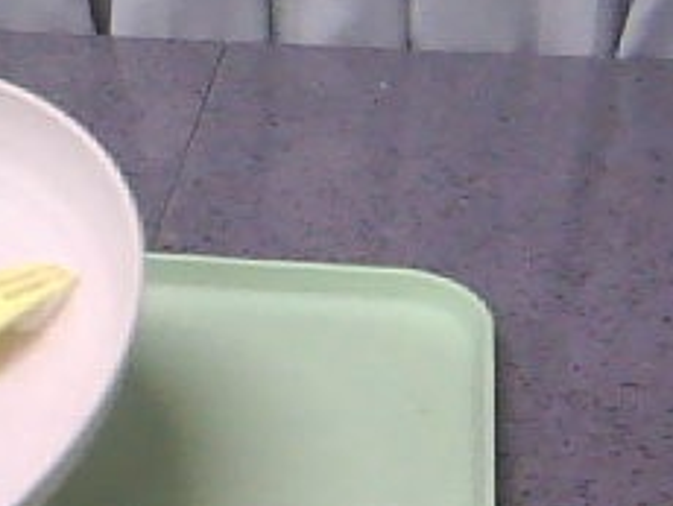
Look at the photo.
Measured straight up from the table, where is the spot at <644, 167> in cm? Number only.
0.0
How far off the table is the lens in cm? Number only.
27.7
